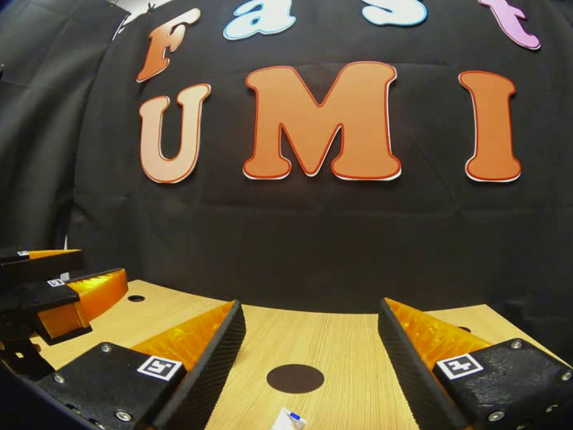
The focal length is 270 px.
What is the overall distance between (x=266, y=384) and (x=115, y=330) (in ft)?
1.180

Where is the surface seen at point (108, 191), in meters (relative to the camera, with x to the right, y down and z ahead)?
(-0.620, -0.073, 0.739)

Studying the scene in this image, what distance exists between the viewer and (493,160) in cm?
41.2

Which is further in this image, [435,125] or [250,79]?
[250,79]

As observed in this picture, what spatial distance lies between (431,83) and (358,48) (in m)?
0.197

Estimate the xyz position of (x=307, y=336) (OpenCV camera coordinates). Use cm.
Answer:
(3.8, 29.3, 49.1)

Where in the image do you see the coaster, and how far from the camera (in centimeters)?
[294, 379], 34.3 centimeters

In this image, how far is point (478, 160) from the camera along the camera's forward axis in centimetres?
42.5

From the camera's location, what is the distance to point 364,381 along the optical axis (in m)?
0.321

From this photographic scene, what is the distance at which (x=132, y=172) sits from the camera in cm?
72.0

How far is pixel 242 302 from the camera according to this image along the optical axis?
66.2 cm

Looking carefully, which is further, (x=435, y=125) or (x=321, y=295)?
(x=321, y=295)

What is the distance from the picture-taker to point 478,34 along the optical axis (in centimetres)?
35.7

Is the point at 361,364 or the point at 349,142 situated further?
the point at 349,142

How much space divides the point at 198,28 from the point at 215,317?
2.991 ft

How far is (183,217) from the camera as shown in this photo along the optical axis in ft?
2.214

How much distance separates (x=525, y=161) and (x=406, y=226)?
346mm

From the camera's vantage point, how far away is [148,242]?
2.405ft
